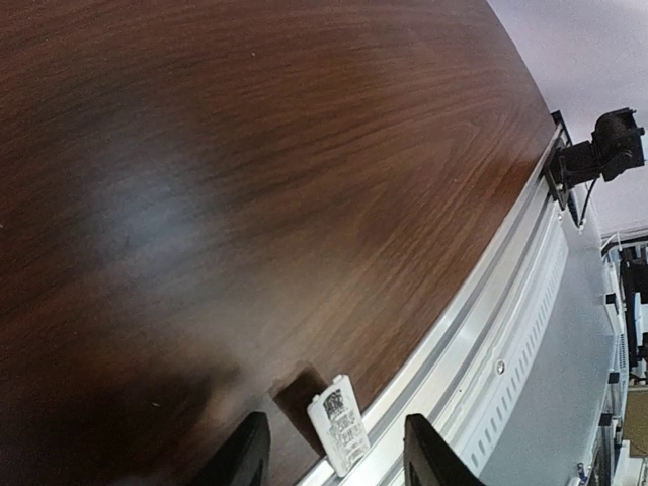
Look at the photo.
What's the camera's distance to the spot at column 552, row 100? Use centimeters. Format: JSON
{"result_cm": 56.2}
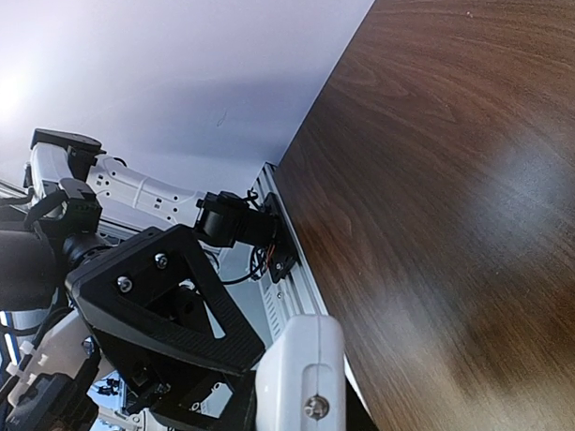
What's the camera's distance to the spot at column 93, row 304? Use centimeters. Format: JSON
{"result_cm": 10.6}
